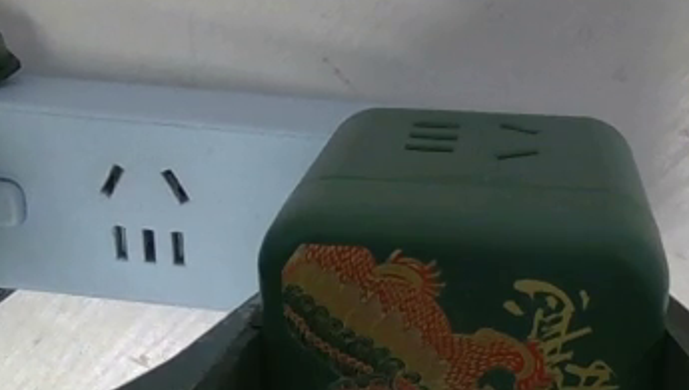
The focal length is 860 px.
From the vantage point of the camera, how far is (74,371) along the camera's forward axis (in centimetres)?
23.9

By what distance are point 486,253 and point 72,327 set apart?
15.5 cm

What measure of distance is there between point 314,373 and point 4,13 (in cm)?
12.8

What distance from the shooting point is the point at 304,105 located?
188 millimetres

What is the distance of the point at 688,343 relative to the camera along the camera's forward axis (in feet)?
0.35

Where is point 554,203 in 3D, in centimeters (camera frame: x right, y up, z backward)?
(2.9, -0.1, -11.3)

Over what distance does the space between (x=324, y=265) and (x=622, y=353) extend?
0.04m

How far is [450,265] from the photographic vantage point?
0.11 metres

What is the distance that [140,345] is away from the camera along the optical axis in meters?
0.23

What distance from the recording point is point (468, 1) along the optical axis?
0.18 meters

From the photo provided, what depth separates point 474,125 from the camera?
142 millimetres

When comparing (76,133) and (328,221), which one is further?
(76,133)

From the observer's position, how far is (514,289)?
10.9 cm

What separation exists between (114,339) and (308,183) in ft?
0.42

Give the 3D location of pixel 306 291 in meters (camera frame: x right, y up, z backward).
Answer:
(-0.005, -0.013, -0.116)

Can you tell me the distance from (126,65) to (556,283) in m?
0.13

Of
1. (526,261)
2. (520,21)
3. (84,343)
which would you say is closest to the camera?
(526,261)

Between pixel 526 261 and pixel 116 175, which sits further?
pixel 116 175

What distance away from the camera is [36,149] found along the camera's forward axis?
0.600ft

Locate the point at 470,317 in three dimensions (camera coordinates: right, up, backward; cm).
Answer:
(1.7, -1.6, -11.2)

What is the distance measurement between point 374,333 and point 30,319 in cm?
14.7

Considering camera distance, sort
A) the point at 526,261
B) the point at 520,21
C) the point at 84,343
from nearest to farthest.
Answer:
1. the point at 526,261
2. the point at 520,21
3. the point at 84,343
